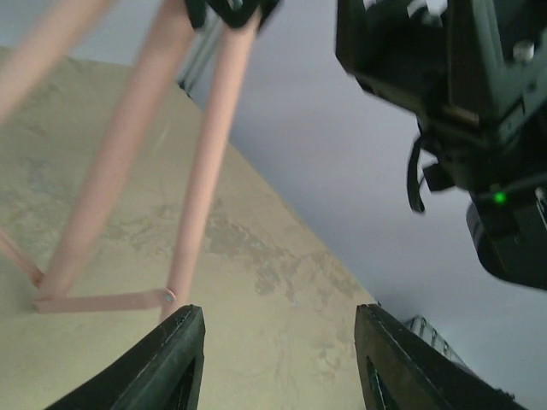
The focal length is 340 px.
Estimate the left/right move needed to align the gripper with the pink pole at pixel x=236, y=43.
17 mm to the left to line up with the pink pole at pixel x=236, y=43.
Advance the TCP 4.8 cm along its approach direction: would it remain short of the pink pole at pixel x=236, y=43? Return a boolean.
true
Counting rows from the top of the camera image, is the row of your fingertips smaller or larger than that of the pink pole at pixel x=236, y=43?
The row number is larger for the fingertips.
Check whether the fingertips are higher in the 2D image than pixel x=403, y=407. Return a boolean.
True.
